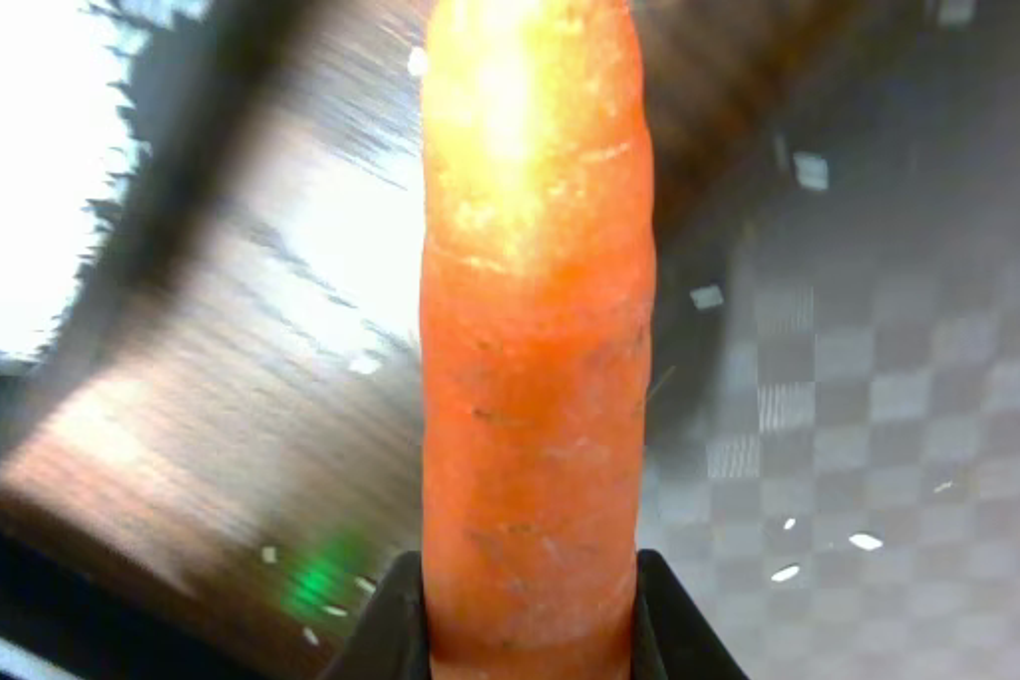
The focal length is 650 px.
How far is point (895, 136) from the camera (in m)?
0.13
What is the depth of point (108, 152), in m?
0.14
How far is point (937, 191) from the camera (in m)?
0.13
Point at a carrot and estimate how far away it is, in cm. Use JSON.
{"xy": [537, 289], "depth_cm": 6.5}
